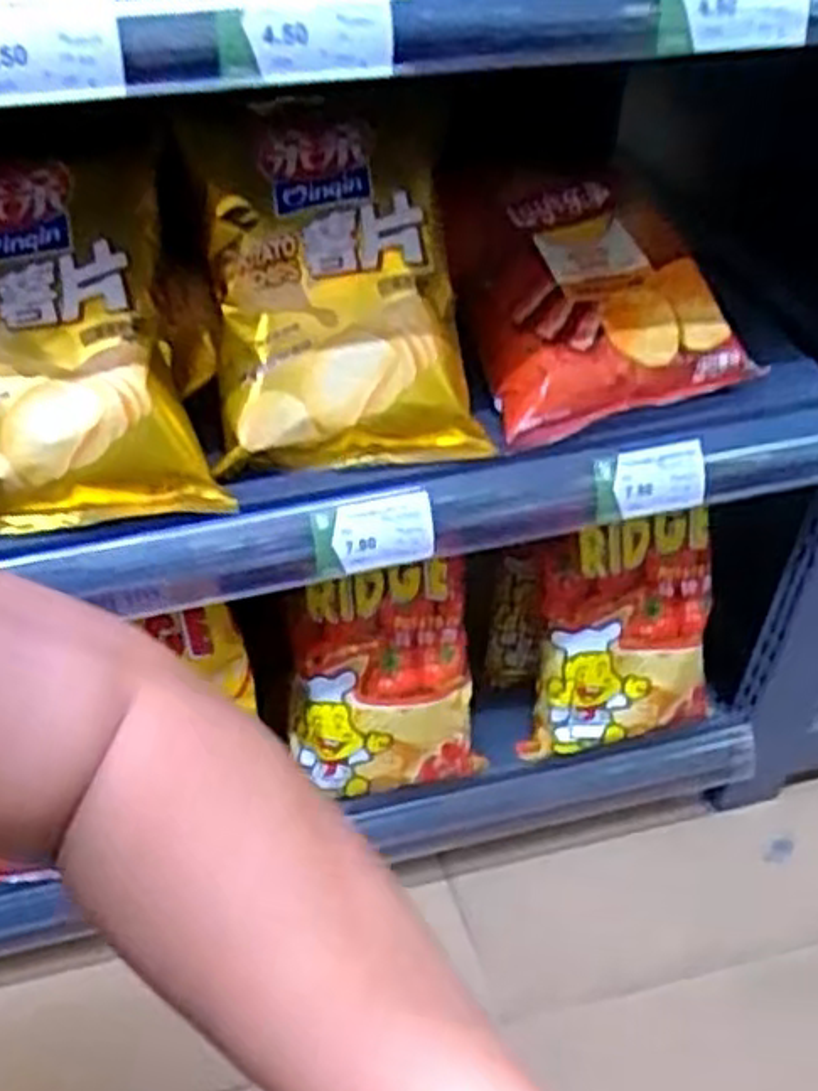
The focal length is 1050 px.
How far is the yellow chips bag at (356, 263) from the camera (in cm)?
59.6
